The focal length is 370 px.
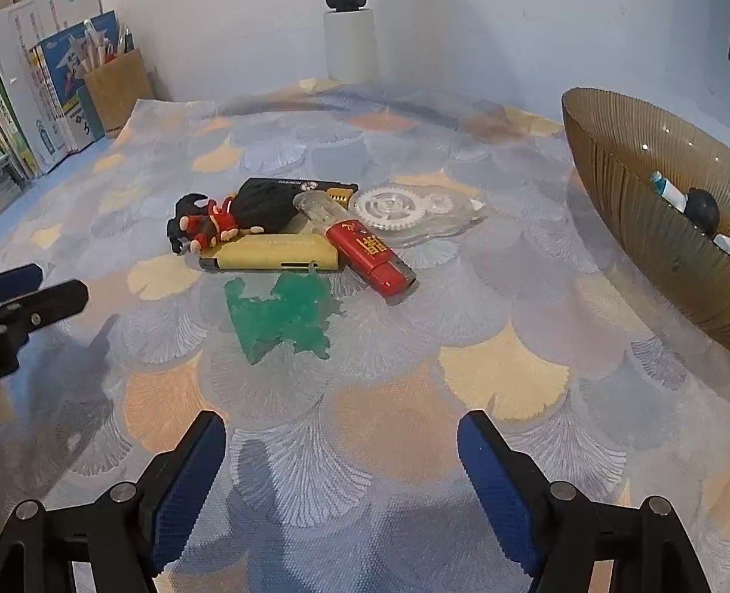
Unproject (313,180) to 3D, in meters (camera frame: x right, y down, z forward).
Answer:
(-0.035, -0.081, 0.248)

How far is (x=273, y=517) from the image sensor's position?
4.21 inches

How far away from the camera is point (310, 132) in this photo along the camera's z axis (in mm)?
274

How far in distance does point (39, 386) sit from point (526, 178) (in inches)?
13.70

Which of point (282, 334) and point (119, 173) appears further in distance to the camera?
point (119, 173)

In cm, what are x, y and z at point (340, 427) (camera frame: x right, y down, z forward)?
(-0.9, 4.9, 13.0)

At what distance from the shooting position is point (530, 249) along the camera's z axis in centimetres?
19.5

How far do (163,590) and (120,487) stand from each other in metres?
0.064

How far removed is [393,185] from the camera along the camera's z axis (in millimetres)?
242

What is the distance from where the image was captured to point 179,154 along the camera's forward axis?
1.022 ft

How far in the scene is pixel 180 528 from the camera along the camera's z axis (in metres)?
0.064

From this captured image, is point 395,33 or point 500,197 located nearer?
point 500,197

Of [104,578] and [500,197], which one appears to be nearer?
[104,578]

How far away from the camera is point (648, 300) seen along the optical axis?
16.5 centimetres

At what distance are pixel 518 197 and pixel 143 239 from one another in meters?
0.260

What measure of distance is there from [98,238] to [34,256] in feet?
0.285

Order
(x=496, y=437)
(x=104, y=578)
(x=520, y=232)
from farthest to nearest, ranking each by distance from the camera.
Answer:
(x=520, y=232)
(x=496, y=437)
(x=104, y=578)

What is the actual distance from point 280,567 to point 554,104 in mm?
428

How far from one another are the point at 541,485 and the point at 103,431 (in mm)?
169

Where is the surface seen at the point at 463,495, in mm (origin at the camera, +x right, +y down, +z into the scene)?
(35, 68, 110)

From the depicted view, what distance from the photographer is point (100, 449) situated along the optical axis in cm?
12.0

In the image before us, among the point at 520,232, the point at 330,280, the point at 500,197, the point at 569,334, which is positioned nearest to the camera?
the point at 569,334

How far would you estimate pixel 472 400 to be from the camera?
0.135 metres
